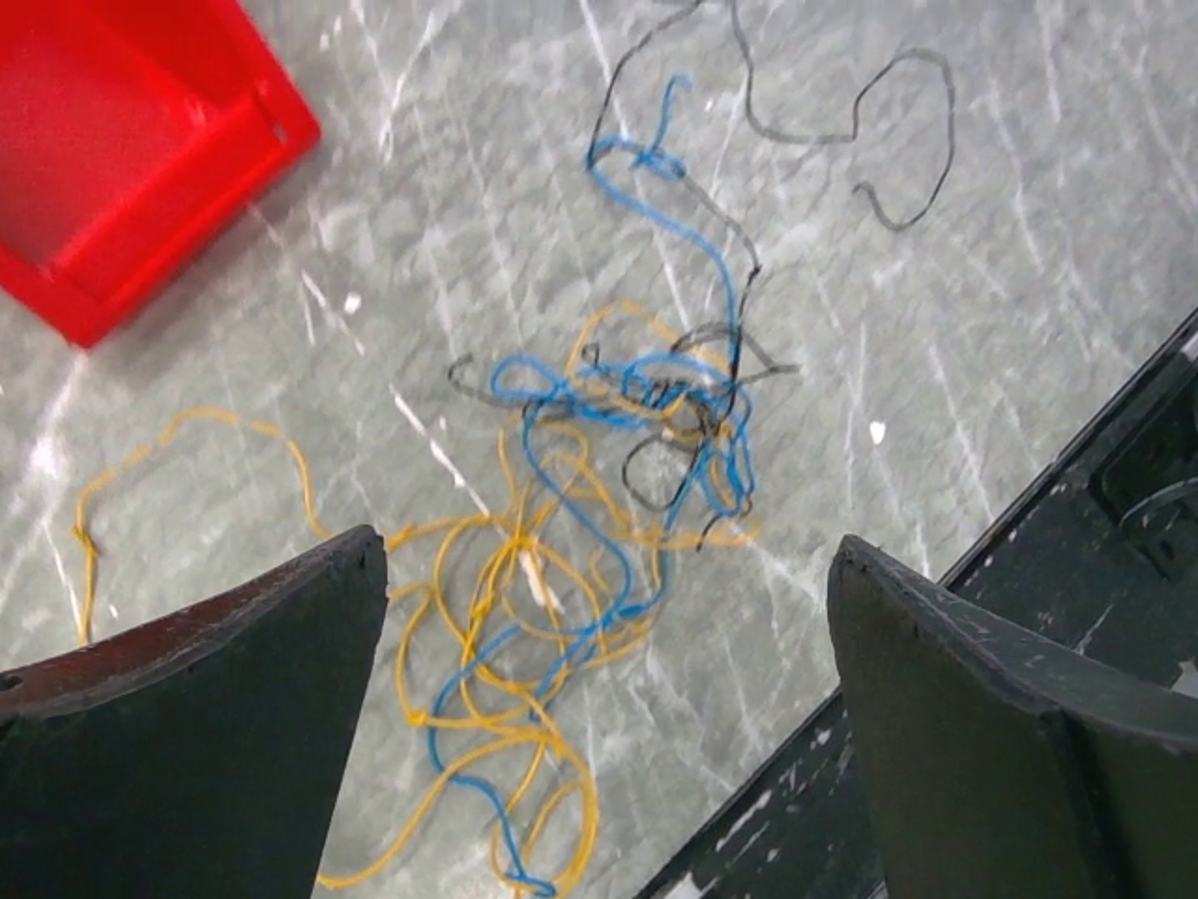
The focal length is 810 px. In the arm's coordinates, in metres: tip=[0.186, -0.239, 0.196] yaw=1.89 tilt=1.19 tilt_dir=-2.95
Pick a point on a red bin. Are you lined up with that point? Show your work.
Red bin: at (77, 126)
Where the gripper would land if lowered vertically: (482, 623)
Offset right in the picture: about -0.169 m
Offset up in the picture: about 0.182 m
Picture right, in the arm's axes = (cos(yaw), sin(yaw)) = (cos(1.89), sin(1.89)) = (-0.314, 0.949)
Picture up, in the arm's axes = (-sin(yaw), cos(yaw)) = (-0.949, -0.314)
Move = offset right * picture right + offset up * picture up = -0.169 * (-0.314, 0.949) + 0.182 * (-0.949, -0.314) = (-0.120, -0.218) m
Target = tip + move = (0.186, -0.239) + (-0.120, -0.218) = (0.066, -0.457) m
Distance to move = sqrt((-0.120)^2 + (-0.218)^2) = 0.249 m
Lined up (within 0.02 m)? 0.249 >= 0.02, so no
